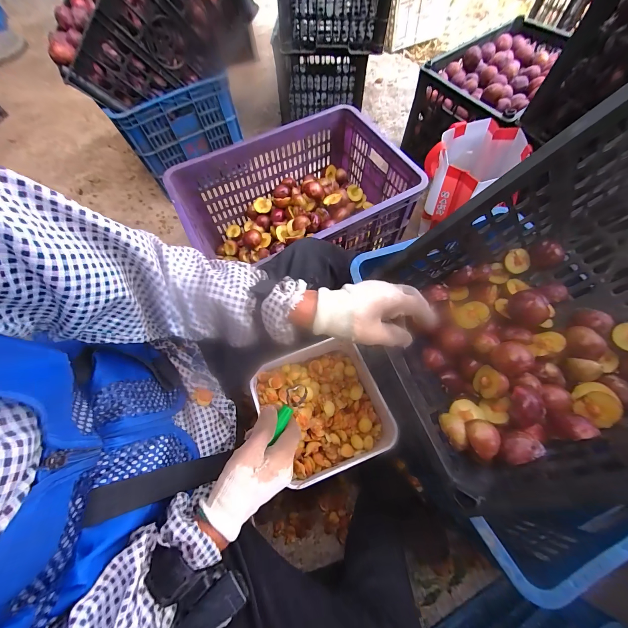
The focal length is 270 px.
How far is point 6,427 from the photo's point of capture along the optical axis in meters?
0.145

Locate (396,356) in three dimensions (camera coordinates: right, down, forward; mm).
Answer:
(129, 67, 418)

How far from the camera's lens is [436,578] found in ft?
1.803

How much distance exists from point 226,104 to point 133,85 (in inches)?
9.69

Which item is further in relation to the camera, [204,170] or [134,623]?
[204,170]

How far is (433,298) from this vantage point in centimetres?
49.8

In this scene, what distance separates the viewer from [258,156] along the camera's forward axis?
0.709 metres

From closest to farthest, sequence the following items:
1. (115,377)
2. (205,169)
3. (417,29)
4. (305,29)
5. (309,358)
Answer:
(115,377)
(309,358)
(205,169)
(305,29)
(417,29)

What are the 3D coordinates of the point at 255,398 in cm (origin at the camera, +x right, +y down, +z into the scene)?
(-11.1, 16.1, 50.9)

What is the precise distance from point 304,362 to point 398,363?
0.745 feet

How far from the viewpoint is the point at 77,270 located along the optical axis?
0.207m

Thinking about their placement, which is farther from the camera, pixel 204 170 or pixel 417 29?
pixel 417 29

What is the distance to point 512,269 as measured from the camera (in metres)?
0.492

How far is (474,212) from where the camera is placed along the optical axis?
345mm

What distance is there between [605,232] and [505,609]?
0.684m

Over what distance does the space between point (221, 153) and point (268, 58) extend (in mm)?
1383

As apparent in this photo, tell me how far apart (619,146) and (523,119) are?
471mm

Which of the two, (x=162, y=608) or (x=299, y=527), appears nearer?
(x=162, y=608)

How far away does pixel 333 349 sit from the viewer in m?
0.583

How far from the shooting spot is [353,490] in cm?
62.2

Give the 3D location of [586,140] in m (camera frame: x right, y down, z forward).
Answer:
(0.296, -0.188, 0.290)

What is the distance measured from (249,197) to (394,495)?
2.817ft

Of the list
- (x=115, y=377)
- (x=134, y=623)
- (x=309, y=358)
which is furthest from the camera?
(x=309, y=358)
